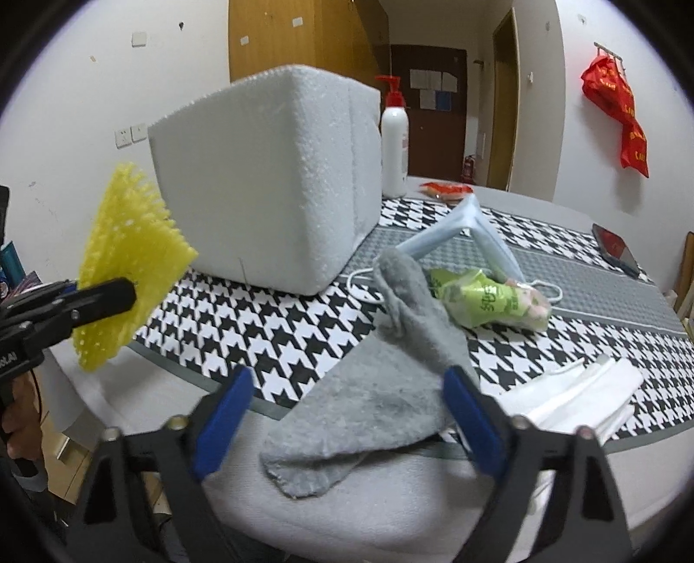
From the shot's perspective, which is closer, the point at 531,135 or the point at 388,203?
the point at 388,203

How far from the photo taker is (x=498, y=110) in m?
1.79

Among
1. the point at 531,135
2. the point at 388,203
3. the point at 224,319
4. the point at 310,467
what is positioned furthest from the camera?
the point at 531,135

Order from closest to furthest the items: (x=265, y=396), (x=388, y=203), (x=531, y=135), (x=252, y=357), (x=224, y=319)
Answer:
(x=265, y=396) < (x=252, y=357) < (x=224, y=319) < (x=388, y=203) < (x=531, y=135)

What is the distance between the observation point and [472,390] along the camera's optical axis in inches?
3.41

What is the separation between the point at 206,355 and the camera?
0.521ft

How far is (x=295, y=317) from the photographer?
0.612 ft

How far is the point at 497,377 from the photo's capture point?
136mm

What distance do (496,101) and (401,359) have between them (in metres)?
2.85

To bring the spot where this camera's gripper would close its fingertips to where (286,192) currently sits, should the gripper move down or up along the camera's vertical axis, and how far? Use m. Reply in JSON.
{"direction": "up", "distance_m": 0.098}

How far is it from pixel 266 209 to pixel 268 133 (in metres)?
0.05

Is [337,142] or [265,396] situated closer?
[265,396]

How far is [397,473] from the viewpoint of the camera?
0.328 ft

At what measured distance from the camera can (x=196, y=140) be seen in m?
0.14

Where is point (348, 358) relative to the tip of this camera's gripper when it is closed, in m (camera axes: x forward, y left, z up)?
(0.023, 0.000, -0.001)

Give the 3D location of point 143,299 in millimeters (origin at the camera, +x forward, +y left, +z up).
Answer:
(113, 111, -3)

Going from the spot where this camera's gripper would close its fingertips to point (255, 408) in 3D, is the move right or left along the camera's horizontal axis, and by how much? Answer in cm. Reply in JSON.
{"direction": "left", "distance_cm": 5.2}

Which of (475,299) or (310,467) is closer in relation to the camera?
(310,467)

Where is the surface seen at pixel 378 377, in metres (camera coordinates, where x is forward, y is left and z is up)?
(0.141, -0.017, -0.046)

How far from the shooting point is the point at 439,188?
1.254 ft

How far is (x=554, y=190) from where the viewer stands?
936 mm

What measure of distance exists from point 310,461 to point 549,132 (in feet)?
5.39

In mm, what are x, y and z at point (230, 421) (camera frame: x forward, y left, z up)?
(82, 42, -46)

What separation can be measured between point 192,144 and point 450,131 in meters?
3.83

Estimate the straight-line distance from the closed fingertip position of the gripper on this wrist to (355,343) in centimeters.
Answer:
3.8

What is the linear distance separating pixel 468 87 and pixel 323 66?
2662 mm

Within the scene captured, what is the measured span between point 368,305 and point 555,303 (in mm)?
170
